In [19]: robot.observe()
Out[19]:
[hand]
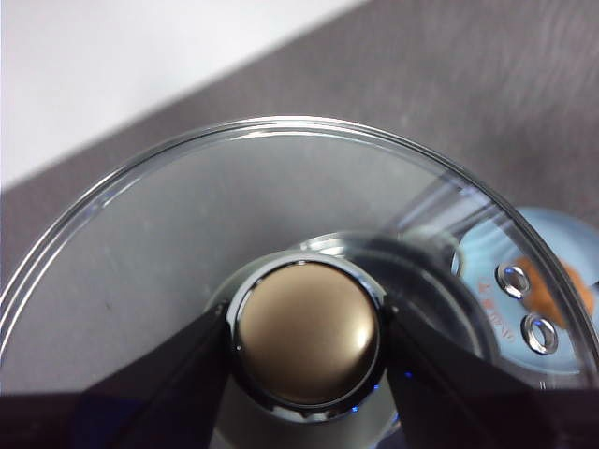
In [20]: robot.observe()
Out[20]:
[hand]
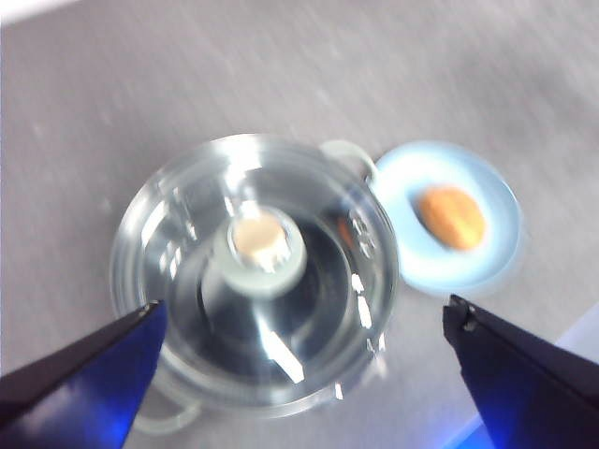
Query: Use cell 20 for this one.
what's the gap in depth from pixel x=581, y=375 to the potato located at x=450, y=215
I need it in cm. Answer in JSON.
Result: {"answer_cm": 42.6}
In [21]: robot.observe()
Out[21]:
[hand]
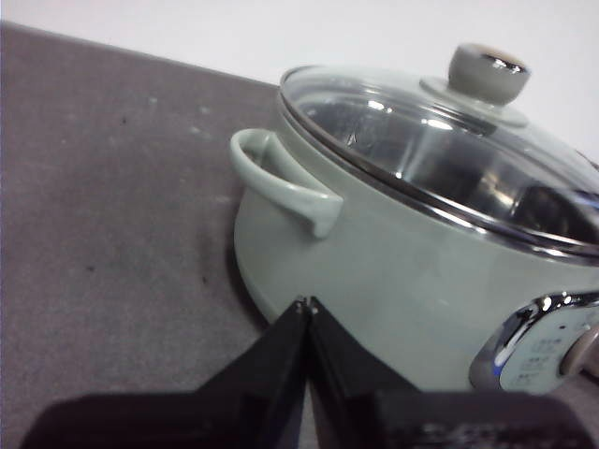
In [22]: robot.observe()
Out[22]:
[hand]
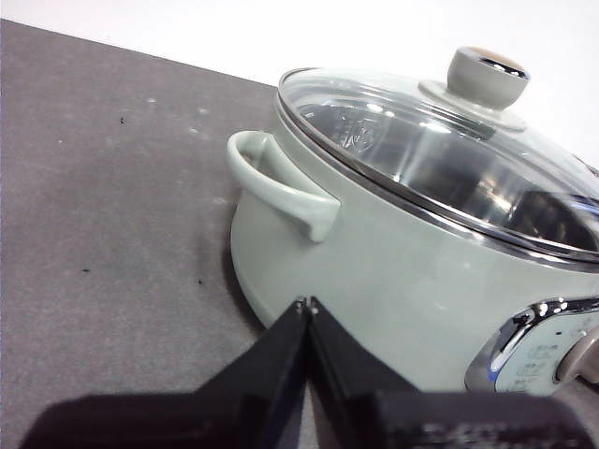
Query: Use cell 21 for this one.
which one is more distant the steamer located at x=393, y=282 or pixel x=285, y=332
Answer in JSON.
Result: {"answer": "steamer located at x=393, y=282"}
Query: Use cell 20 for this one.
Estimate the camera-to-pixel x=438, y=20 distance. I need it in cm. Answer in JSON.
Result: {"answer_cm": 68.8}
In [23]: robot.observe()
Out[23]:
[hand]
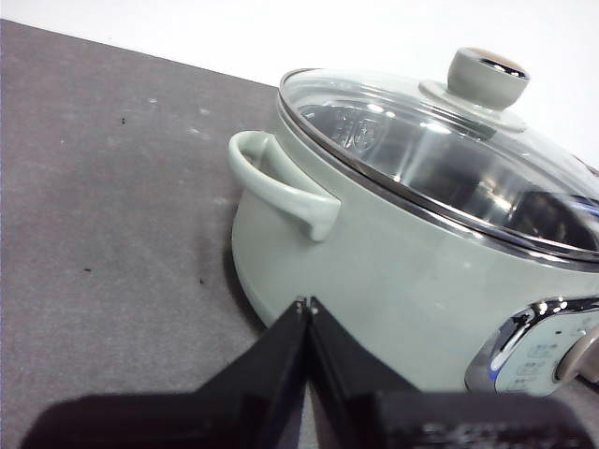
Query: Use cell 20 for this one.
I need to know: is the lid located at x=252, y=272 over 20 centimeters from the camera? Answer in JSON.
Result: {"answer": true}
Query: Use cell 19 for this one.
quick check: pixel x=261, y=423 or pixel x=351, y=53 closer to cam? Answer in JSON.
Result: {"answer": "pixel x=261, y=423"}
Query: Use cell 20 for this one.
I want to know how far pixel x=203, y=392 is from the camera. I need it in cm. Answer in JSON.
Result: {"answer_cm": 7.9}
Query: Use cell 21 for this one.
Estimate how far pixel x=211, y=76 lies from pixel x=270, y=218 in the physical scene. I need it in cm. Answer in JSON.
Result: {"answer_cm": 52.4}
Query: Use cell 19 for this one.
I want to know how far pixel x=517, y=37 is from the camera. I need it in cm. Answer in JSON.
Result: {"answer_cm": 72.4}
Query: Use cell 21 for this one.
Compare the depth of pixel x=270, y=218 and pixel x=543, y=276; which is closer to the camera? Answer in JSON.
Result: {"answer": "pixel x=543, y=276"}
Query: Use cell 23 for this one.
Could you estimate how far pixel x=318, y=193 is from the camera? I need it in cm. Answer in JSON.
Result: {"answer_cm": 20.7}
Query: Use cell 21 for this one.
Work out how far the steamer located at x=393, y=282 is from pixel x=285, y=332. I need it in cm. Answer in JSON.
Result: {"answer_cm": 10.5}
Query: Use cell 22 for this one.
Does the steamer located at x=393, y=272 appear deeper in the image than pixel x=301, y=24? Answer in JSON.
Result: {"answer": false}
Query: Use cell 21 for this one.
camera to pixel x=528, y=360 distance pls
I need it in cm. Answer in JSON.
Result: {"answer_cm": 21.7}
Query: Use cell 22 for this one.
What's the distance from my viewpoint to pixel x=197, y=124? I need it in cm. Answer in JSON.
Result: {"answer_cm": 52.3}
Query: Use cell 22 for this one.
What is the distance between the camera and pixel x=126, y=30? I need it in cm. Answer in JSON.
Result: {"answer_cm": 66.7}
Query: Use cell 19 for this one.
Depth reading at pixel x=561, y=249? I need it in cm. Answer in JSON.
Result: {"answer_cm": 53.9}
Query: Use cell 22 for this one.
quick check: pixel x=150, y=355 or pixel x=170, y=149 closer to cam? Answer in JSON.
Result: {"answer": "pixel x=150, y=355"}
